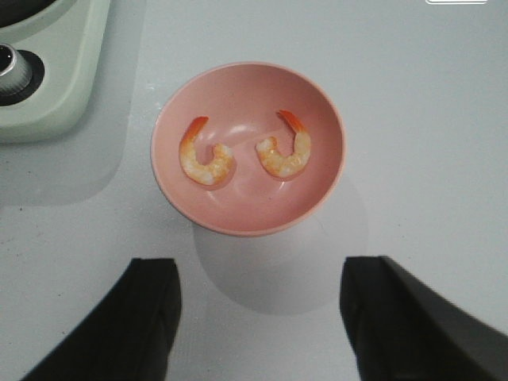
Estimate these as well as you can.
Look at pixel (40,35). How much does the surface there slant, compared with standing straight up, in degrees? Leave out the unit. 87
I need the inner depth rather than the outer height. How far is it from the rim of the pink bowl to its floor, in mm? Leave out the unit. 54
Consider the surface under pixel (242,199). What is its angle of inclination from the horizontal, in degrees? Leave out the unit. 3
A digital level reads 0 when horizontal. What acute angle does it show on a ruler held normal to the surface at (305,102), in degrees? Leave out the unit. 18
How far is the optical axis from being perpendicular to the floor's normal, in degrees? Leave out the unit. 68
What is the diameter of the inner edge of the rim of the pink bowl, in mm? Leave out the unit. 129
